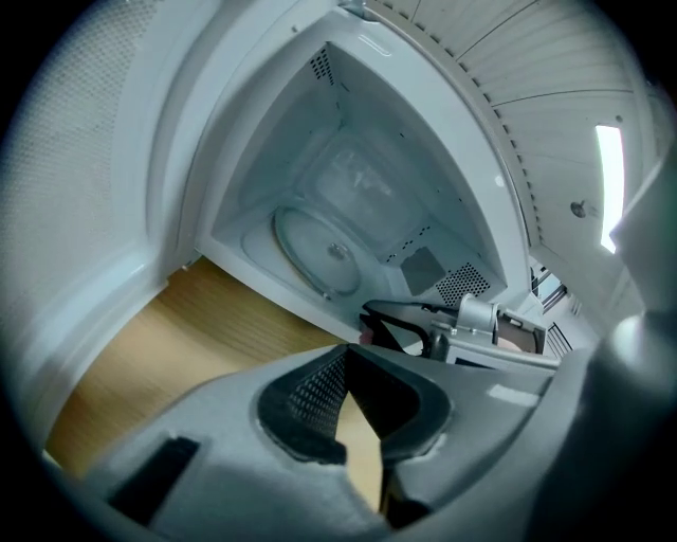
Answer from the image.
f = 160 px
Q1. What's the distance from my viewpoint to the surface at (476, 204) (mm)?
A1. 97 mm.

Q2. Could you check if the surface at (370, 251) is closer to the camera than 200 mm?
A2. No.

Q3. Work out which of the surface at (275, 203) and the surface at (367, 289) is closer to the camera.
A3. The surface at (275, 203).

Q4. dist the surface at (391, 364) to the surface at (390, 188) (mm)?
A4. 343 mm.

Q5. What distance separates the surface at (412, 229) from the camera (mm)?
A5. 370 mm.

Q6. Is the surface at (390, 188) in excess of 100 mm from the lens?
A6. Yes.

